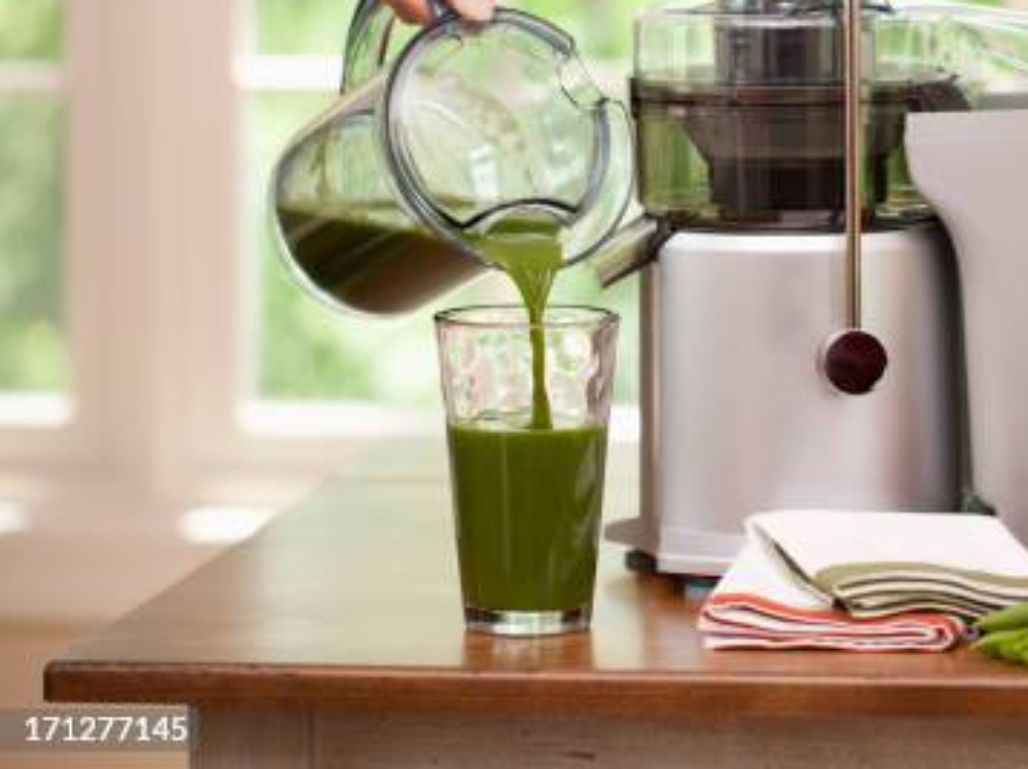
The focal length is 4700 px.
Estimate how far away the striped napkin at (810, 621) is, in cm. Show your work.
Opposite edges: (696, 620), (963, 623)
Actual size ≈ 12.2 cm
Size in pixels = √((963 - 696)² + (623 - 620)²) = 267 px
Depth = focal length × actual size / size in pixels = 4700 × 12.2 / 267 = 214.8 cm
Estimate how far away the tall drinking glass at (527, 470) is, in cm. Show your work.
Opposite edges: (517, 305), (517, 637)
Actual size ≈ 15.4 cm
Size in pixels = 637 - 305 = 332 px
Depth = focal length × actual size / size in pixels = 4700 × 15.4 / 332 = 218.0 cm
